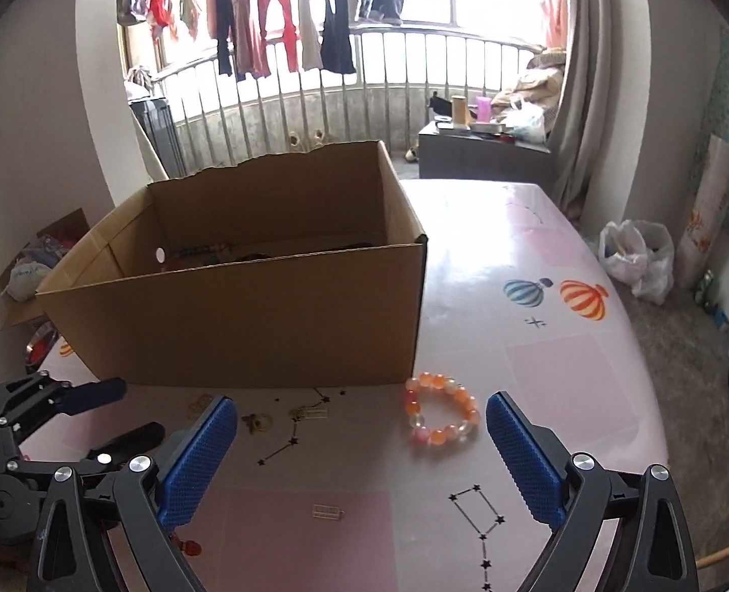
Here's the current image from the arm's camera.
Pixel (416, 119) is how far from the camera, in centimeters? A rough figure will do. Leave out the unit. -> 198
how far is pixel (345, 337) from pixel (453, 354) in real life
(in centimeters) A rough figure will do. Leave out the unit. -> 9
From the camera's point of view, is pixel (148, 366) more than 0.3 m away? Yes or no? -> No
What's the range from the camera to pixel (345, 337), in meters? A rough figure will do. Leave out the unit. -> 0.17
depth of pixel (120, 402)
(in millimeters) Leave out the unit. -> 195
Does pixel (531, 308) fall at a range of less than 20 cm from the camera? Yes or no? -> No
